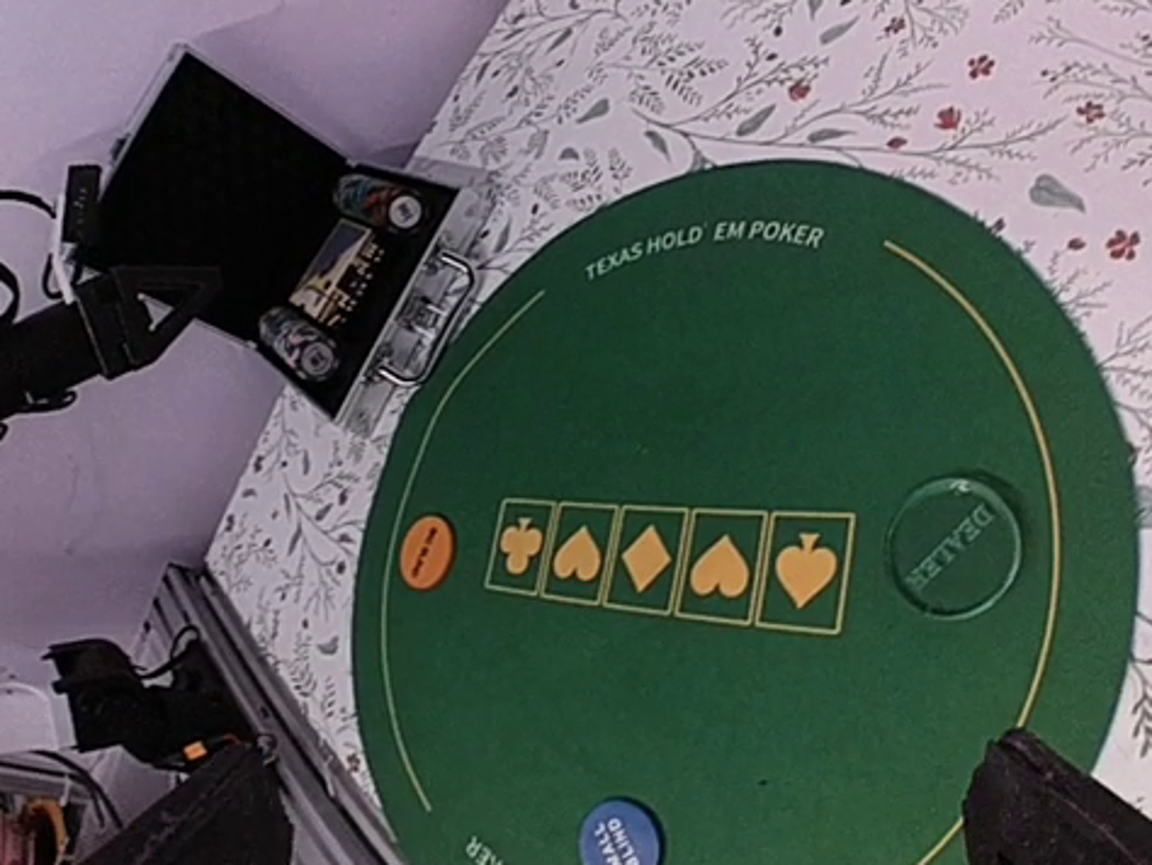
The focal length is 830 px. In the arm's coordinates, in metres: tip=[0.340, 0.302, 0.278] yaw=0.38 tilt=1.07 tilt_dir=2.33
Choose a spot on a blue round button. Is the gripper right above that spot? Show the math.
Blue round button: pixel (620, 837)
Spot straight below the gripper: (1005, 760)
Gap right in the image ≈ -0.186 m
Gap up in the image ≈ -0.021 m
Image right, in the arm's axes = (cos(yaw), sin(yaw)) = (cos(0.38), sin(0.38)) = (0.929, 0.371)
Image up, in the arm's axes = (-sin(yaw), cos(yaw)) = (-0.371, 0.929)
Move = gap right × image right + gap up × image up = -0.186 × (0.929, 0.371) + (-0.021) × (-0.371, 0.929) = (-0.165, -0.089) m
Goal = tip + move = (0.340, 0.302) + (-0.165, -0.089) = (0.175, 0.213) m
Length of the move = √((-0.165)² + (-0.089)²) = 0.187 m
Lined up (within 0.02 m)? 0.187 ≥ 0.02, so no
